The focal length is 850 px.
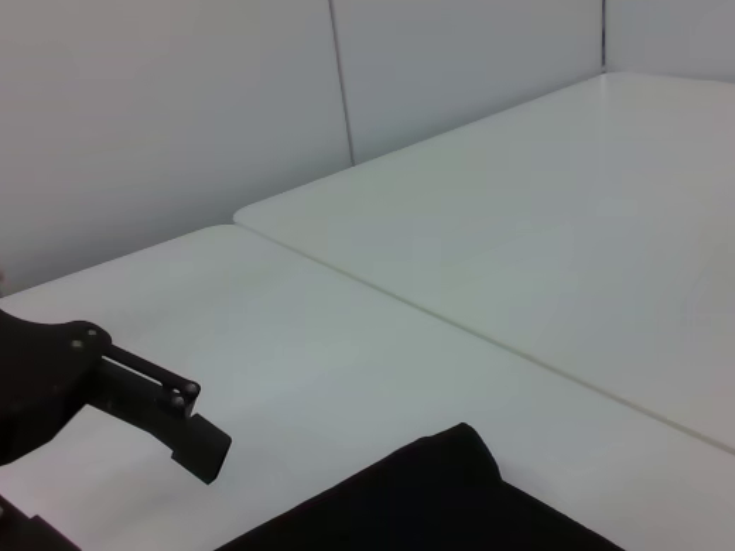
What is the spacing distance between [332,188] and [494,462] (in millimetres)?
484

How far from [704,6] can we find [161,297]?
0.682 m

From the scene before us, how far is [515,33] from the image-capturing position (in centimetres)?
100.9

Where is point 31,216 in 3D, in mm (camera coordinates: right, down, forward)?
(-310, -54, 793)

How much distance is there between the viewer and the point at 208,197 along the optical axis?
0.878 meters

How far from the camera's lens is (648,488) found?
1.349ft

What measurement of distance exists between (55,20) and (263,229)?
25.1cm

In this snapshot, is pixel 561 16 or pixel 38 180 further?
pixel 561 16

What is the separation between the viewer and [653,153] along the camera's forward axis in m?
0.827

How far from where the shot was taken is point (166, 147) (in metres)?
0.836

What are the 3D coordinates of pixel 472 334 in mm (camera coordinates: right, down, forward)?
(70, 39, 568)

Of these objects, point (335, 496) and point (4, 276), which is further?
point (4, 276)

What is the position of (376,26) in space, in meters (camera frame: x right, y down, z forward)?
(0.010, -0.262, 0.908)

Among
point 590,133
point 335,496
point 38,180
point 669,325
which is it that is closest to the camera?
point 335,496

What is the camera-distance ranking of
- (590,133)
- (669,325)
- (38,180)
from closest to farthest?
(669,325) → (38,180) → (590,133)

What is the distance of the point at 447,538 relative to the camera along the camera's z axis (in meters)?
0.388

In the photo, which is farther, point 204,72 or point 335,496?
point 204,72

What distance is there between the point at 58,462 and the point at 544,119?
0.677 m

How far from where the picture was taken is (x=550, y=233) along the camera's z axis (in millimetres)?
693

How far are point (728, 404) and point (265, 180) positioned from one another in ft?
1.840

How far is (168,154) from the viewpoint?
0.840 m

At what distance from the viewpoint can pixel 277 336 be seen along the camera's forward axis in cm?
59.9

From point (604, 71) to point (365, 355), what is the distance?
70.1 cm
